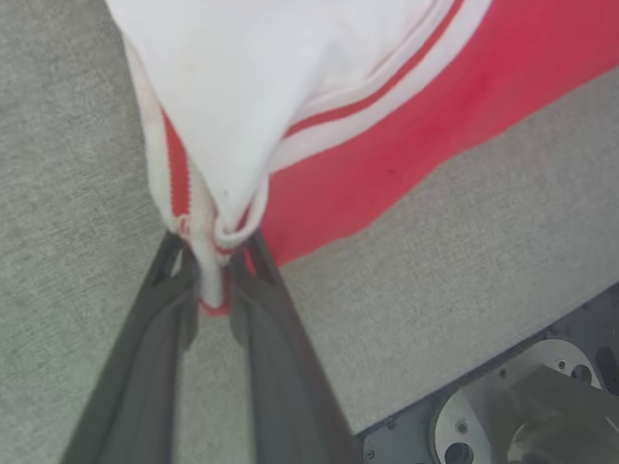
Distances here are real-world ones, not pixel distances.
[request] How far is it from point 92,186 over to point 345,168? Tell me briefly.
[reply] About 0.088 metres.
[request] What depth does the camera see point 92,58 at? Tell me briefly.
[reply] The depth is 0.128 metres.
[request] Which object has the greater depth, point 386,387 or point 345,168? Tell me briefly.
[reply] Farther: point 386,387
[request] Figure out the depth difference between point 531,114 and the closer point 28,330
Tell me briefly.
[reply] It's 0.048 metres deeper.
[request] Give me the range from the camera to point 604,231. Tell me briefly.
[reply] 0.210 metres.
[request] point 92,186 further than 0.08 metres from cam
Reply YES or NO.
[reply] YES
[request] What is the Euclidean distance between point 604,231 and point 28,330? Tell me briefly.
[reply] Somewhere around 0.244 metres.
[request] Give me the direct distance from point 531,114 to point 386,387. Tell me briefly.
[reply] I get 0.126 metres.
